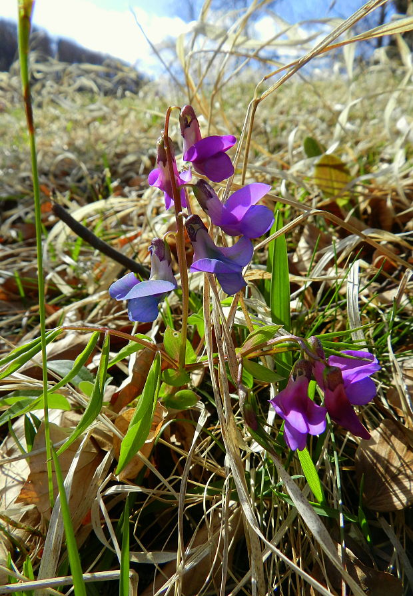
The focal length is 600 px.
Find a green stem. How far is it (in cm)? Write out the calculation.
Pixel: (179, 242)
Opposite edges: (169, 108), (183, 366)
Size in pixels = √((183 - 169)² + (366 - 108)²) = 258 px
Real size ≈ 4.6 cm
Distance from the camera = focal length · real size / size in pixels = 600 · 4.6 / 258 = 10.7 cm
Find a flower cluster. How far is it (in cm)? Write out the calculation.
Pixel: (197, 231)
Opposite edges: (153, 319), (225, 135)
Size in pixels = √((225 - 153)² + (319 - 135)²) = 198 px
Real size ≈ 3.4 cm
Distance from the camera = focal length · real size / size in pixels = 600 · 3.4 / 198 = 10.3 cm
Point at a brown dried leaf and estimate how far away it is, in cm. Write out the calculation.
Pixel: (65, 460)
Opposite edges: (27, 503), (90, 441)
Size in pixels = √((90 - 27)² + (503 - 441)²) = 88 px
Real size ≈ 1.8 cm
Distance from the camera = focal length · real size / size in pixels = 600 · 1.8 / 88 = 12.3 cm
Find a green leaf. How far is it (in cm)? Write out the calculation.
Pixel: (140, 417)
Opposite edges: (119, 473), (159, 355)
Size in pixels = √((159 - 119)² + (473 - 355)²) = 125 px
Real size ≈ 2.1 cm
Distance from the camera = focal length · real size / size in pixels = 600 · 2.1 / 125 = 10.1 cm
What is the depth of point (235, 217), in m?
0.100
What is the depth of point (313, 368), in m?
0.100
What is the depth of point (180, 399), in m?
0.115
